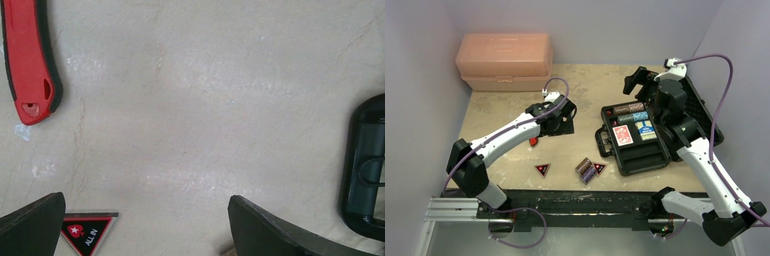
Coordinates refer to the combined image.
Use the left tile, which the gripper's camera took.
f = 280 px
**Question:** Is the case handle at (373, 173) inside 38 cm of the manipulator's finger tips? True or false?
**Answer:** True.

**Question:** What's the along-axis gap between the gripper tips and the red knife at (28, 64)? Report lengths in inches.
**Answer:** 4.6

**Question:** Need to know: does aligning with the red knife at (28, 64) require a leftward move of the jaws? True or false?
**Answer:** True.

